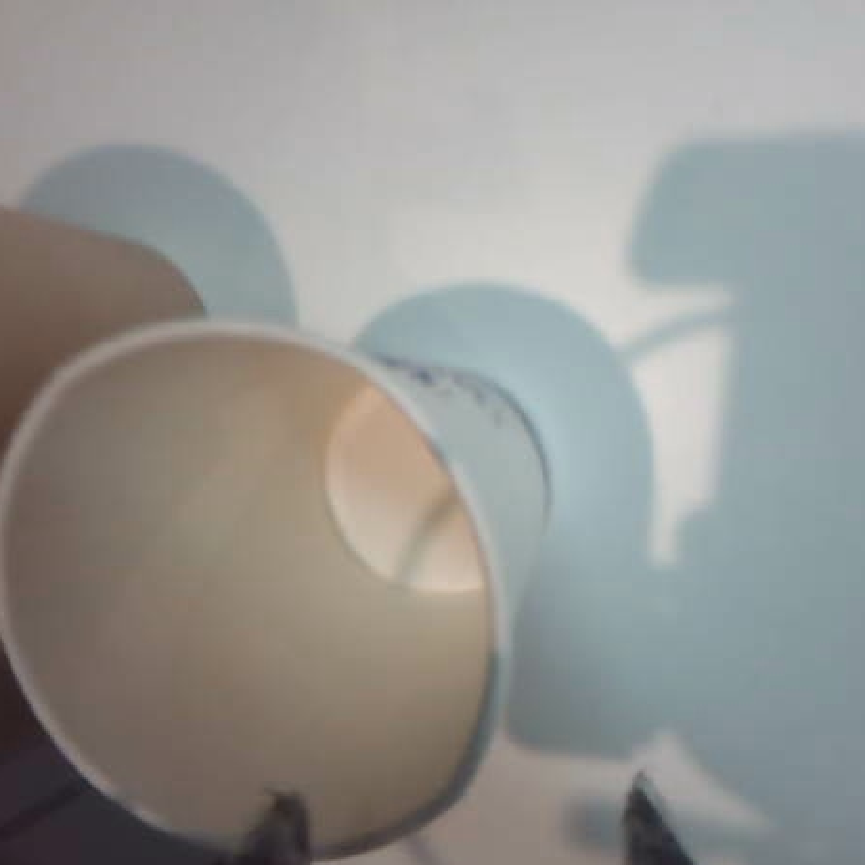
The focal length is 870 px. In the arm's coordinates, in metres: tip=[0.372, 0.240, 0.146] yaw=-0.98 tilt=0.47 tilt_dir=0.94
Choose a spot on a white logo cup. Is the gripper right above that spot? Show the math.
White logo cup: at (272, 596)
Going straight down, the gripper lands at: (507, 728)
Gap right in the picture ≈ -0.059 m
Gap up in the picture ≈ 0.001 m
Picture right, in the arm's axes = (cos(yaw), sin(yaw)) = (cos(-0.98), sin(-0.98)) = (0.557, -0.830)
Picture up, in the arm's axes = (-sin(yaw), cos(yaw)) = (0.830, 0.557)
Move = gap right · picture right + gap up · picture up = -0.059 · (0.557, -0.830) + 0.001 · (0.830, 0.557) = (-0.032, 0.050) m
New position = tip + move = (0.372, 0.240) + (-0.032, 0.050) = (0.340, 0.290) m
Distance to move = √((-0.032)² + 0.050²) = 0.059 m
Lined up (within 0.02 m)? 0.059 ≥ 0.02, so no
